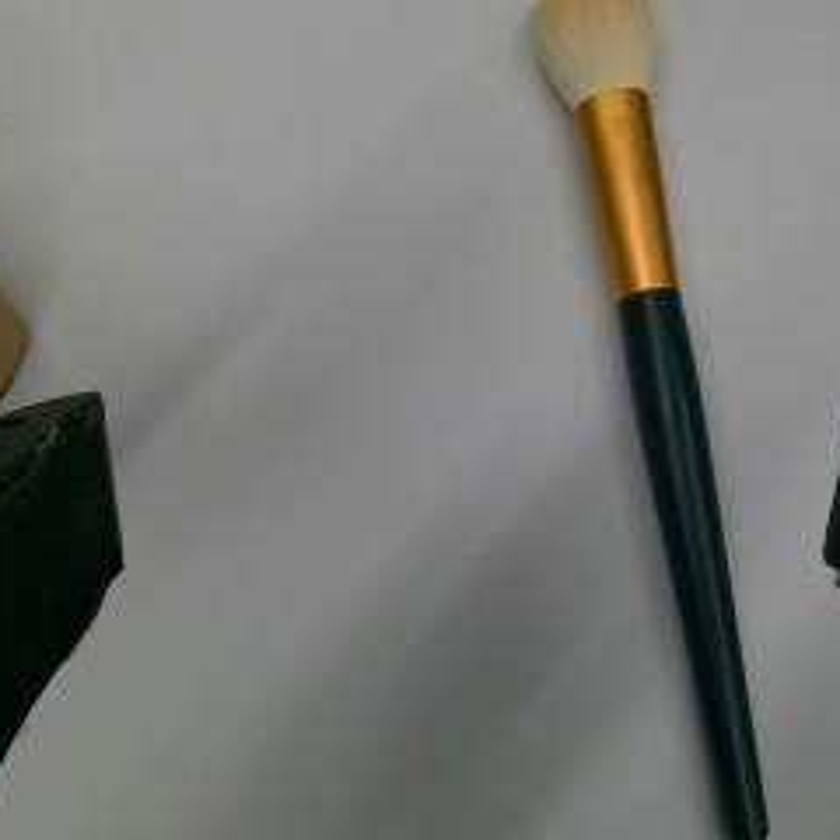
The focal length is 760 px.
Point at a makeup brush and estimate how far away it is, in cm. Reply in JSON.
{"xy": [596, 36], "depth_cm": 16.1}
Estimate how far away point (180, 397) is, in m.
0.163
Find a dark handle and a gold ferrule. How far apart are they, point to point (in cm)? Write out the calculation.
Dark handle: pixel (652, 327), depth ≈ 14.8 cm
Gold ferrule: pixel (614, 113), depth ≈ 15.9 cm
Offset in the image plane ≈ 4.6 cm
Depth offset = 15.9 − 14.8 = 1.1 cm
Distance = √(offset in the image plane² + depth offset²) = √(4.6² + 1.1²) = 4.7 cm
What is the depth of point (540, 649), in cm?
14.6
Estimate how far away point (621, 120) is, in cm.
15.8
